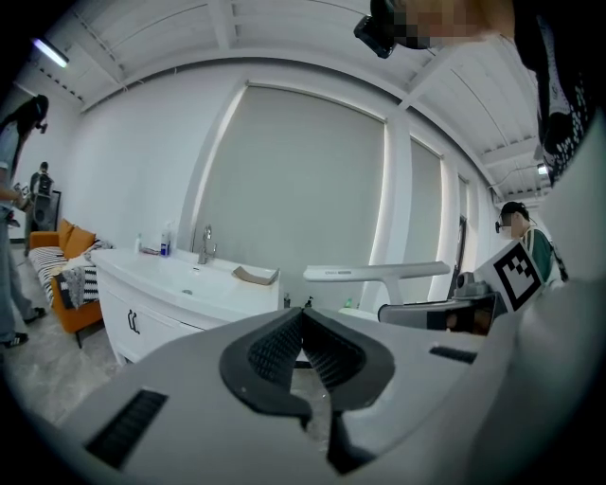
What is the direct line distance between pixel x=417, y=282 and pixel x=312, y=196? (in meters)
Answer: 1.478
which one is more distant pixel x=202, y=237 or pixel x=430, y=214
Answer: pixel x=430, y=214
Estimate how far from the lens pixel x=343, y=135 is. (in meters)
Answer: 1.161
